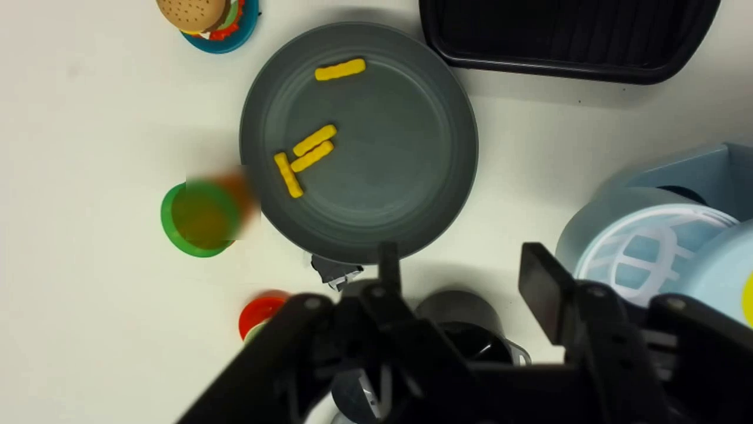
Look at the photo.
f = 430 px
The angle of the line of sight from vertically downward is 19°.
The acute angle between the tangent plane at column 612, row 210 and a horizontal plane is 90°.
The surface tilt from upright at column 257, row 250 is 90°.
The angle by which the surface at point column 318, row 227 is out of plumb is 60°.
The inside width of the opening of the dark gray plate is 24 centimetres.
